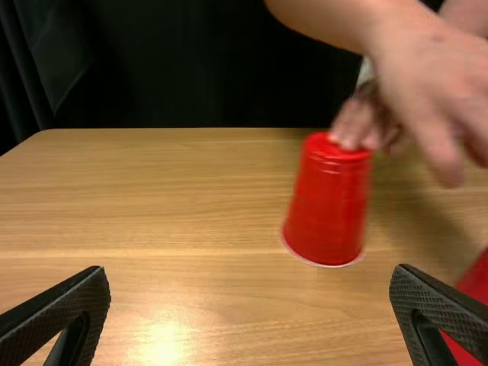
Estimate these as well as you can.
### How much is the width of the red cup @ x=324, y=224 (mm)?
Maybe 70 mm.

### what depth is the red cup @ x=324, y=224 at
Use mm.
283 mm, roughly.

